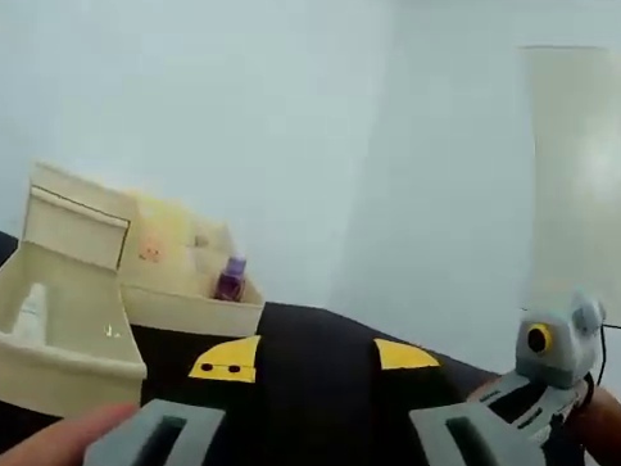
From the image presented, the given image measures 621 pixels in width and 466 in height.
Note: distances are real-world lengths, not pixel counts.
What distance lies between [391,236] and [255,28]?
25.18 inches

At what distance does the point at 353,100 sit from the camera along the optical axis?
2.439ft

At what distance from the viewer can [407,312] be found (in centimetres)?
63.0

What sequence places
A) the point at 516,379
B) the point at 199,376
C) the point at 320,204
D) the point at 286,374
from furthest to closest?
the point at 320,204 → the point at 286,374 → the point at 516,379 → the point at 199,376

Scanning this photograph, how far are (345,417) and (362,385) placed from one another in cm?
9.3

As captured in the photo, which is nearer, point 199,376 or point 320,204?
point 199,376

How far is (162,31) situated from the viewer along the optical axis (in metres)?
0.36

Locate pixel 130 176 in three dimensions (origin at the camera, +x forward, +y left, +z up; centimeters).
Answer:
(40.1, 32.2, 9.6)

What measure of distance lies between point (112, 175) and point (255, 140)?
31.2cm

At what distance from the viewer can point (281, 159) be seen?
2.016 feet

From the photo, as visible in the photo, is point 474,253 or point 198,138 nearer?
point 198,138

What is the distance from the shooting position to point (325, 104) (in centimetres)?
67.5

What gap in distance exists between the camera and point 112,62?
0.32 m

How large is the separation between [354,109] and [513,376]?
0.77 m

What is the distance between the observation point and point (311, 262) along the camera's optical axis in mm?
730

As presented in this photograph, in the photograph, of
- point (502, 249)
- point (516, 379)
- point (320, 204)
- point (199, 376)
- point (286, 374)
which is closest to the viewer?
point (199, 376)

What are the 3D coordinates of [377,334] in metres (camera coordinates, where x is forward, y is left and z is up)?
(0.625, -0.165, -0.251)

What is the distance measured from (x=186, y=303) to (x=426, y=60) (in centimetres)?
98.0

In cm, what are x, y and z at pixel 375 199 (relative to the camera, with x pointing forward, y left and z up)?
(78.3, -19.1, 9.7)

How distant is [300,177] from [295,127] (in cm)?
12.5

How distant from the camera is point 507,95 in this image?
1.714ft

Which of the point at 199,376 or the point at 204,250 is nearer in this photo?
the point at 199,376

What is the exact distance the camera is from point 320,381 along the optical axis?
29.8cm
